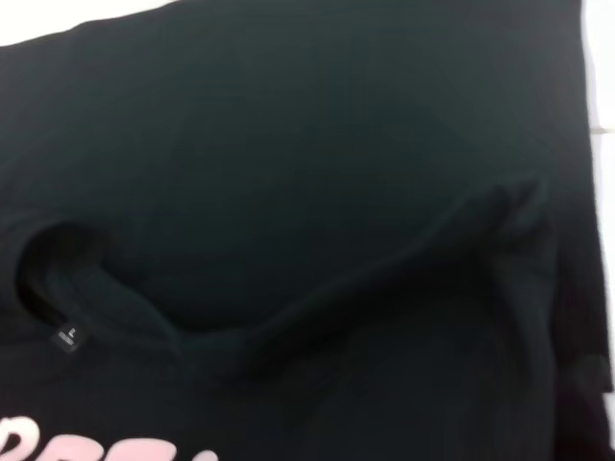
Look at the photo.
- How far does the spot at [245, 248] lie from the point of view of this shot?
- about 0.319 m
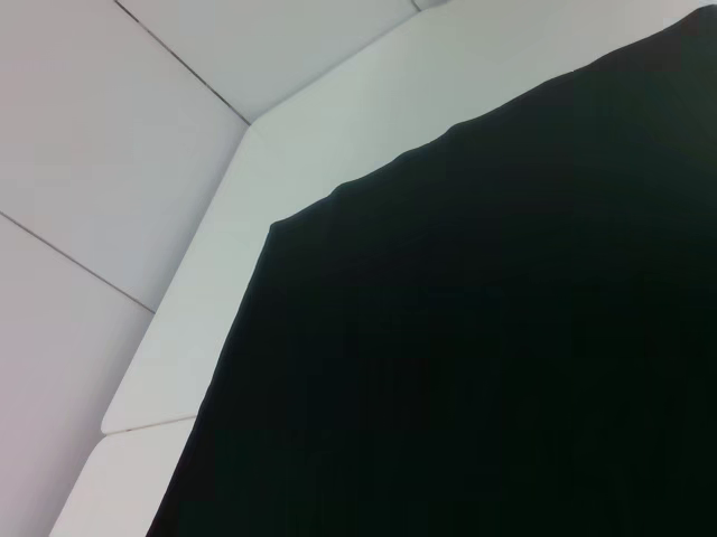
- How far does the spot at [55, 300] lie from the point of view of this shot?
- about 0.893 m
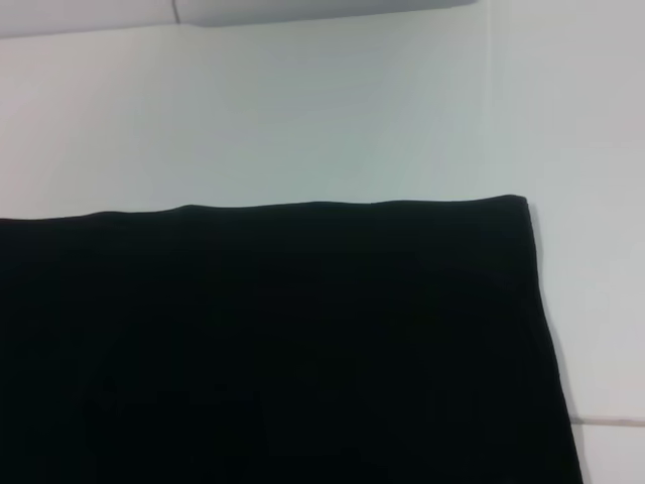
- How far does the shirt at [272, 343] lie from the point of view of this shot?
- about 0.349 m
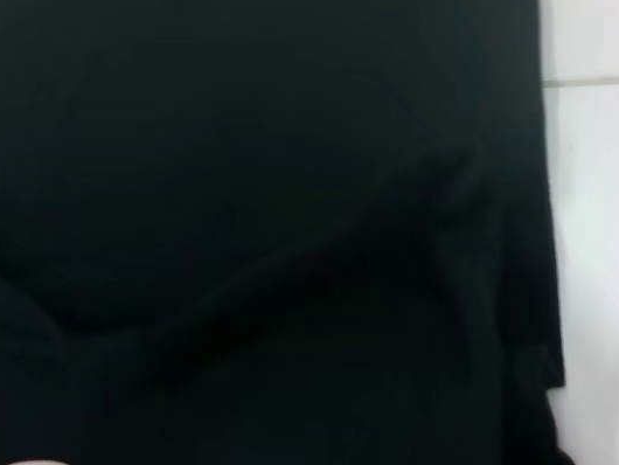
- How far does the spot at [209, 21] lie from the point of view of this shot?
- about 0.401 m
